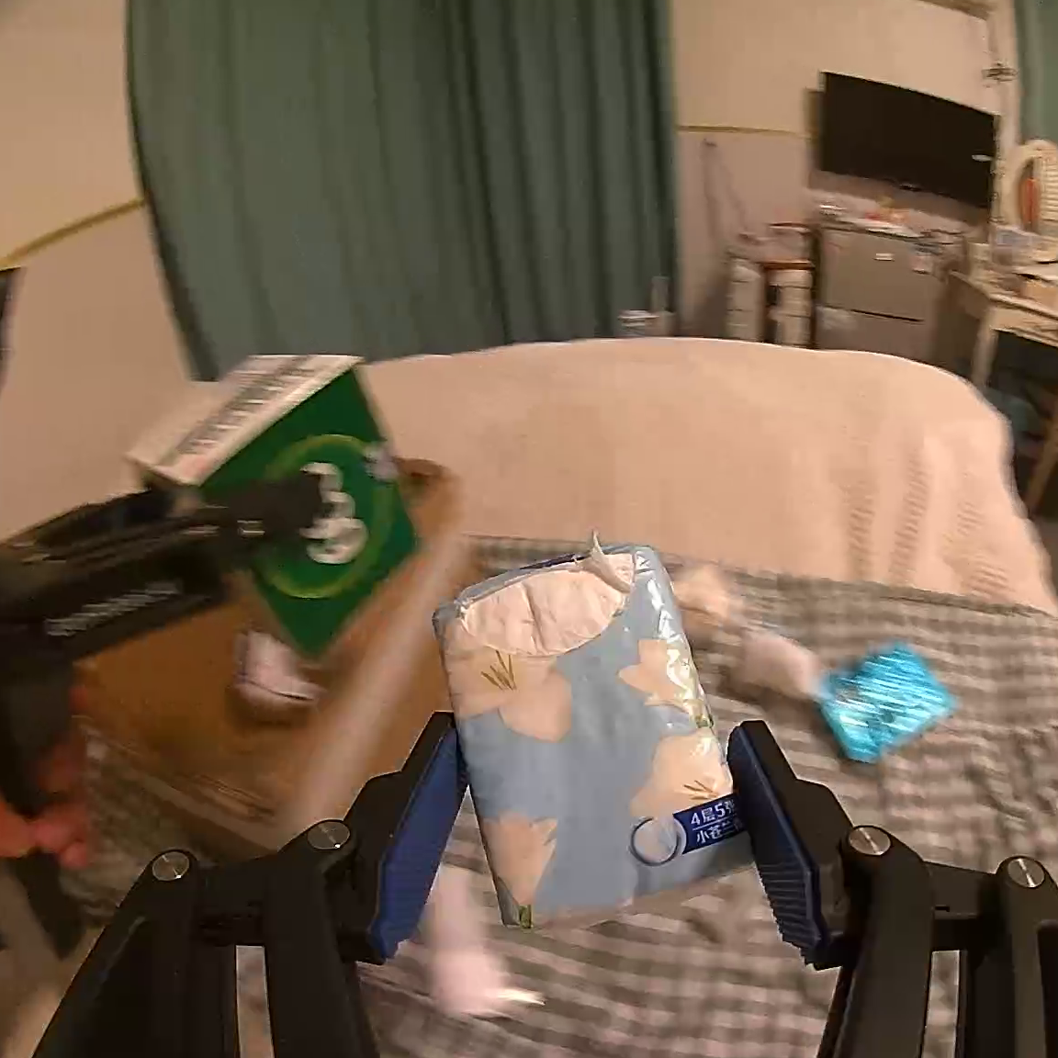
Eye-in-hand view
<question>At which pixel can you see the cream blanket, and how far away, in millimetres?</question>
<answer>(693,443), 574 millimeters</answer>
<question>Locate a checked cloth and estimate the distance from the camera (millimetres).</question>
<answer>(1037,776), 304 millimeters</answer>
